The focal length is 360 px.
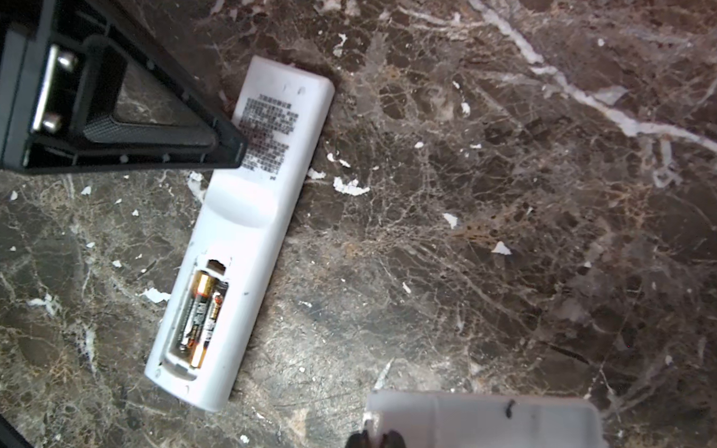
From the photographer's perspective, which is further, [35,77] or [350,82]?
[350,82]

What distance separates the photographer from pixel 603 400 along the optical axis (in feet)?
0.507

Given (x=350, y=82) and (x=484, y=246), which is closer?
(x=484, y=246)

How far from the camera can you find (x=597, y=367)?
15.7 cm

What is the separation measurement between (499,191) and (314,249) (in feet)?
0.338

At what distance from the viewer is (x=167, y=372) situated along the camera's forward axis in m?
0.195

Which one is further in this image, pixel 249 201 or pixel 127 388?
pixel 127 388

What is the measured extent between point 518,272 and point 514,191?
0.123 feet

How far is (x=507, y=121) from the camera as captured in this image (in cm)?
18.0

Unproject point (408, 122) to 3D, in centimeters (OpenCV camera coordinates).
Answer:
(2.7, -5.0, 19.6)

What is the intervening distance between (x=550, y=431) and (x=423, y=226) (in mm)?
113

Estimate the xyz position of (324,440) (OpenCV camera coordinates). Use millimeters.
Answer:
(-18, 111, 190)

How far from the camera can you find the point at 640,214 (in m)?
0.159

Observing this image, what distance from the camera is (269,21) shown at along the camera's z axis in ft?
0.745

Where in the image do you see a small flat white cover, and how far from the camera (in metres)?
(488, 447), 0.087 metres

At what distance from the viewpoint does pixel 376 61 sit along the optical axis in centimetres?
20.4

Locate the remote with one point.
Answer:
(251, 205)

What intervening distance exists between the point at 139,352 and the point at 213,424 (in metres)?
0.067

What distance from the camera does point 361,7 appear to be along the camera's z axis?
210 mm
